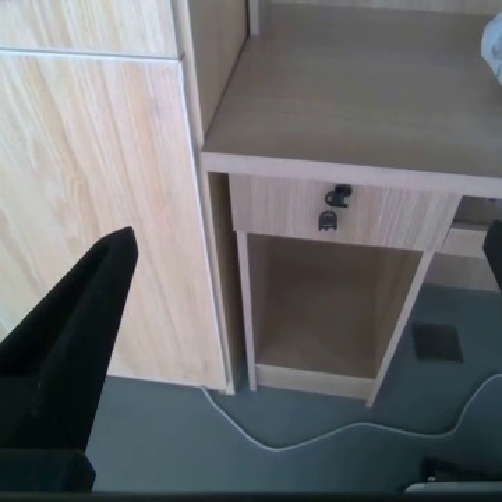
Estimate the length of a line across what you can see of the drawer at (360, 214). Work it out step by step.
Actual size: about 28.9 cm
Opposite edges: (232, 203), (449, 223)
Apparent size = sqrt((449 - 232)^2 + (223 - 203)^2) = 218 px
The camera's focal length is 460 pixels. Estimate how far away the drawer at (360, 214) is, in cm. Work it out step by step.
Distance = focal length * actual size / apparent size = 460 * 28.9 / 218 = 61.0 cm
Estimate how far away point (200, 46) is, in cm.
49.5
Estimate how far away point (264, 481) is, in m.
1.001
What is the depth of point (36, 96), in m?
0.530
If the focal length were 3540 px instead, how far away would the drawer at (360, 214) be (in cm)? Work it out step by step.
Distance = focal length * actual size / apparent size = 3540 * 28.9 / 218 = 469.3 cm
